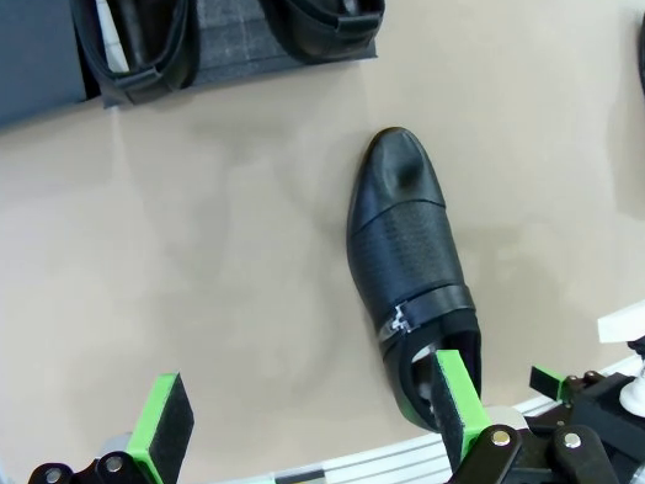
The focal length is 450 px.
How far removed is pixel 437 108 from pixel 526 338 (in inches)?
10.56

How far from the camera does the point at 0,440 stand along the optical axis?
1.237 ft

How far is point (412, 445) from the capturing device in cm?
61.6

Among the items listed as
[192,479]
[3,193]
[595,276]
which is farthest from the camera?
[595,276]

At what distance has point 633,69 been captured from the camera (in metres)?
0.439

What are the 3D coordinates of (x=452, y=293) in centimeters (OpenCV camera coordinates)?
(10.5, 4.1, 35.0)

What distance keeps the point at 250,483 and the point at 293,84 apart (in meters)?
0.526

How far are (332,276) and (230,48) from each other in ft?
0.717

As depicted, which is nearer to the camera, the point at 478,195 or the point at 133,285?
the point at 133,285

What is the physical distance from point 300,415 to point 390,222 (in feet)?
0.704

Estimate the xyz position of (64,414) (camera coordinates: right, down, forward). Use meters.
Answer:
(-0.266, 0.179, 0.387)

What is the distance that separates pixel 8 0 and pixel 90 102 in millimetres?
125

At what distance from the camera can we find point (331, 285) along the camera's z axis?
413 mm

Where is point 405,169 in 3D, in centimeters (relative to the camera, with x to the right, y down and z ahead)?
(7.1, -6.2, 37.4)

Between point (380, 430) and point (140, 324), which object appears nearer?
point (140, 324)

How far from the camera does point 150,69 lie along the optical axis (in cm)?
21.3

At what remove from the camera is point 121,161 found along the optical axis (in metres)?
0.364

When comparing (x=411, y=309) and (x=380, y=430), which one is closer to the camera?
(x=411, y=309)

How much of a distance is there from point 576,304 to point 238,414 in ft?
1.311

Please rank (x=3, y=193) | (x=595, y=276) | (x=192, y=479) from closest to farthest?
(x=3, y=193)
(x=192, y=479)
(x=595, y=276)

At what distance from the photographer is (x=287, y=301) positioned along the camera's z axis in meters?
0.409

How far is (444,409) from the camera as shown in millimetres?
119

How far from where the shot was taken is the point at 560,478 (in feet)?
0.268
